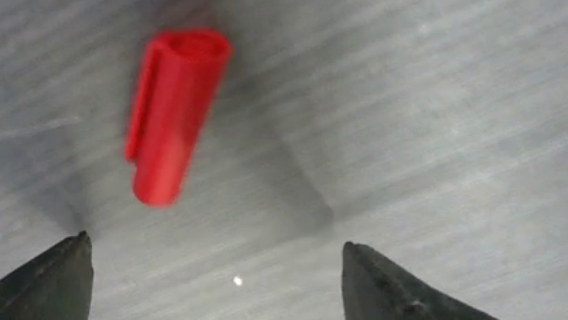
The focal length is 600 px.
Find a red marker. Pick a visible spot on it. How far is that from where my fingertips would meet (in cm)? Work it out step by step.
Where the fingertips would meet: pixel (214, 249), depth ≈ 14.9 cm
Red marker: pixel (187, 56), depth ≈ 10.8 cm
Ahead = object depth - fingertip depth = 10.8 - 14.9 = -4.1 cm
Right of the fingertips ≈ -0.4 cm
Down from the fingertips ≈ -4.0 cm
Total distance = √(ahead² + right² + down²) = √((-4.1)² + (-0.4)² + (-4.0)²) = 5.7 cm
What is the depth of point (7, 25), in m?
0.11
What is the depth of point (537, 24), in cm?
11.7
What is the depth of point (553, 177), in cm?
14.9
